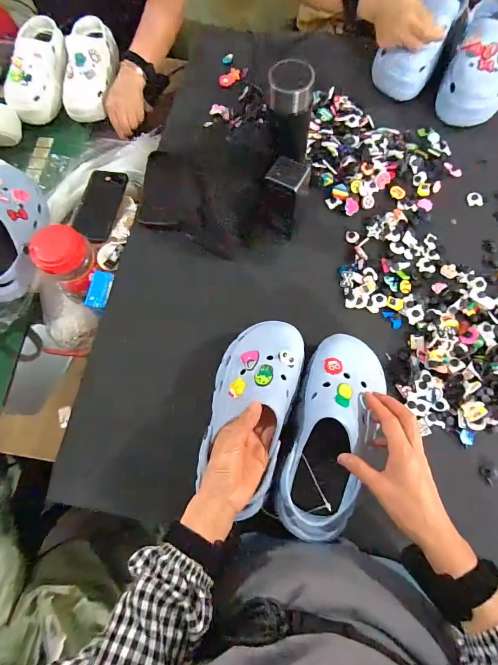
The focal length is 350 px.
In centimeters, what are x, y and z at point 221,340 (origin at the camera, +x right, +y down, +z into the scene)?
(-4.9, 1.4, 63.2)

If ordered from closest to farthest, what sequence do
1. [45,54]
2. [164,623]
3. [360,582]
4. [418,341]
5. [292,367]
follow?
1. [164,623]
2. [360,582]
3. [292,367]
4. [418,341]
5. [45,54]

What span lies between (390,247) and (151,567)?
54.5 centimetres

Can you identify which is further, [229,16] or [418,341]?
[229,16]

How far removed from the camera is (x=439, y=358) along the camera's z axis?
0.503 meters

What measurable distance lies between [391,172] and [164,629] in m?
0.696

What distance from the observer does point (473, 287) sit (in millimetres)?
553

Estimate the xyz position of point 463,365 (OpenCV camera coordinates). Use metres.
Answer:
(0.301, 0.046, 0.498)

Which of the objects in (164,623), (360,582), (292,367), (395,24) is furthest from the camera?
(395,24)

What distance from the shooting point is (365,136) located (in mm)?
632

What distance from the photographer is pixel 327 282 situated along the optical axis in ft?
1.928

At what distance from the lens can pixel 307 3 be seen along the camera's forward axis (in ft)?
2.519

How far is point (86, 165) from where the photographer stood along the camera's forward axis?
0.758m

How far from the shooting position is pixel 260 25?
0.799 m

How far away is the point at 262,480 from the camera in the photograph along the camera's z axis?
42.3 cm

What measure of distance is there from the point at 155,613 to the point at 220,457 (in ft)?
0.461

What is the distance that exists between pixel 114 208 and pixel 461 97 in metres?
0.665

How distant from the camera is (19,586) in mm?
748

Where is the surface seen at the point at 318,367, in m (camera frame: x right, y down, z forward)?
(0.092, 0.046, 0.473)

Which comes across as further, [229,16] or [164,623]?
[229,16]

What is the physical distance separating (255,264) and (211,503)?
39.6 cm

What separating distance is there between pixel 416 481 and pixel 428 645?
0.130 m
